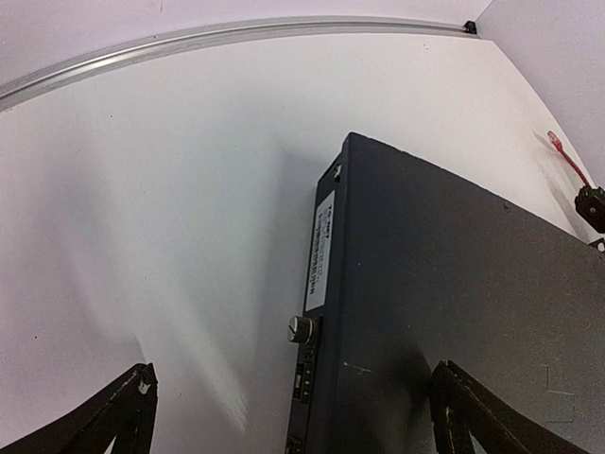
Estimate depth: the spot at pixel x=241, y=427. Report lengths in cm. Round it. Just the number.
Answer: 11
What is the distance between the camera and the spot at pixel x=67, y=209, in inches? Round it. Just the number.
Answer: 5
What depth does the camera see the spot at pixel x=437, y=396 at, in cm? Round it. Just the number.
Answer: 9
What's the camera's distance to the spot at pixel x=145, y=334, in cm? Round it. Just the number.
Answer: 12
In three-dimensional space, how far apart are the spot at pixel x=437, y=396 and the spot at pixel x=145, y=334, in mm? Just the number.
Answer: 111
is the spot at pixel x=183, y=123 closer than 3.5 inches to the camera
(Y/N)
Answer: N
